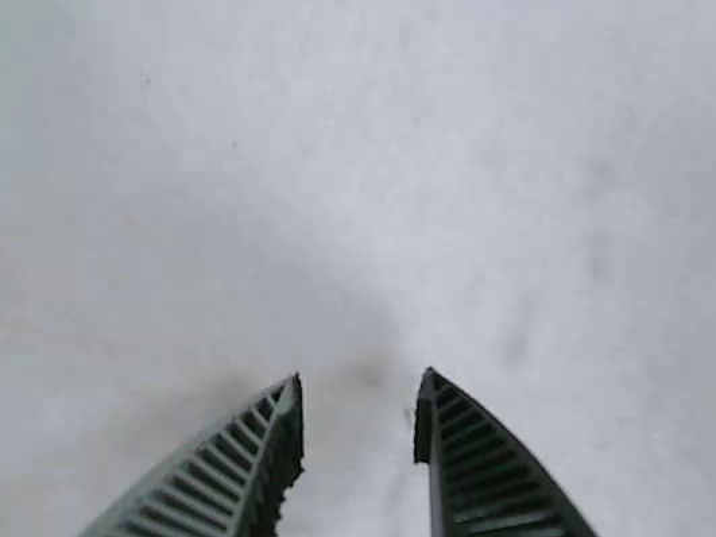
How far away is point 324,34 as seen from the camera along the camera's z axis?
16.6 centimetres

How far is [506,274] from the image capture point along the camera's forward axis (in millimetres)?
171

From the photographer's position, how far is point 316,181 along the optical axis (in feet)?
0.547

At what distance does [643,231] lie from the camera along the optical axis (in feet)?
0.571

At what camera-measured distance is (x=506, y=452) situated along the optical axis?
4.04 inches

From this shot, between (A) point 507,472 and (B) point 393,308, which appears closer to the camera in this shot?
(A) point 507,472

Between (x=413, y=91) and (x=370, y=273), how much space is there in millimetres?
51

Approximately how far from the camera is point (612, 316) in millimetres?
174

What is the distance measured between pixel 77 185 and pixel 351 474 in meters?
0.109

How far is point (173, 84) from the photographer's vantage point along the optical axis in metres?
0.164

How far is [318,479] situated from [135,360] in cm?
6.1

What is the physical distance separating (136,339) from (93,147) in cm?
5.3

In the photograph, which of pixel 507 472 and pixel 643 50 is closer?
pixel 507 472

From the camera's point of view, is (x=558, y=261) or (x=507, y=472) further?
(x=558, y=261)

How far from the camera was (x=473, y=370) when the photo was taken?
0.171m

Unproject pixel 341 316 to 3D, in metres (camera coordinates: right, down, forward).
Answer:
(-0.004, 0.013, 0.168)

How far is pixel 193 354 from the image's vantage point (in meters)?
0.166

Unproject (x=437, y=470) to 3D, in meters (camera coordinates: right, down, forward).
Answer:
(0.013, 0.033, 0.101)

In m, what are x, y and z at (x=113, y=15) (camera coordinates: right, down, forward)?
(-0.065, -0.067, 0.162)

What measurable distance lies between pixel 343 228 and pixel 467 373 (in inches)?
2.09

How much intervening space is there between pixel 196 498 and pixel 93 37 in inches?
5.01
